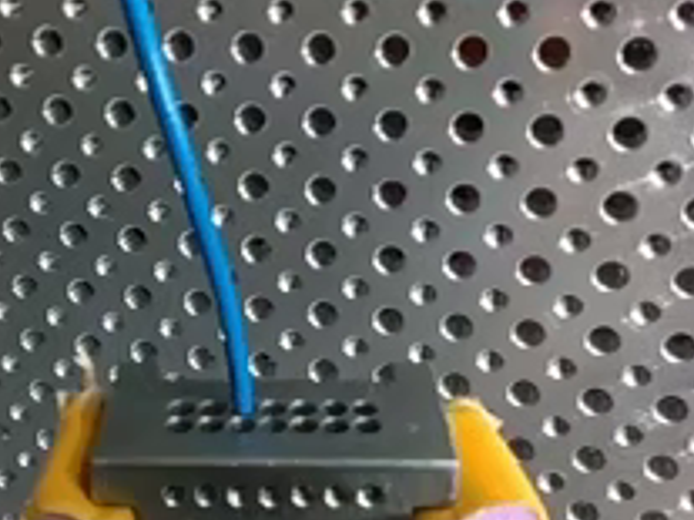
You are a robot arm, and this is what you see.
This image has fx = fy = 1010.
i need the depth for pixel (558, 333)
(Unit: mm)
It's roughly 295 mm from the lens.
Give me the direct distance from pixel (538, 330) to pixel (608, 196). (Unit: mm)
About 45 mm.
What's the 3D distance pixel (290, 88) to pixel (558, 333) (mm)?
It's about 103 mm.
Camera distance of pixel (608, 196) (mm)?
279 mm or so.
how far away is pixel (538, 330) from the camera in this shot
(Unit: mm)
Around 299 mm.
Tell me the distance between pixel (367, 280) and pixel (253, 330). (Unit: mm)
Around 42 mm, point to point.
